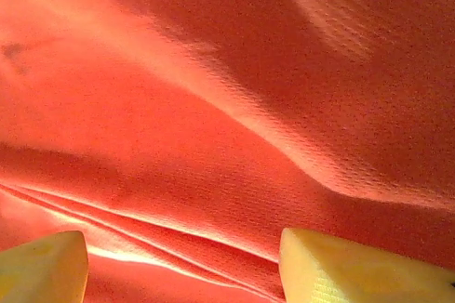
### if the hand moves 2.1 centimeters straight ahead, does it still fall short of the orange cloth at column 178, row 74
Yes

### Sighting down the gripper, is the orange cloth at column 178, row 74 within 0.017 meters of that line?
No

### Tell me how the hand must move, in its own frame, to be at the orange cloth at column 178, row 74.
Left: 0.1 centimeters, up: 3.2 centimeters, forward: 4.3 centimeters

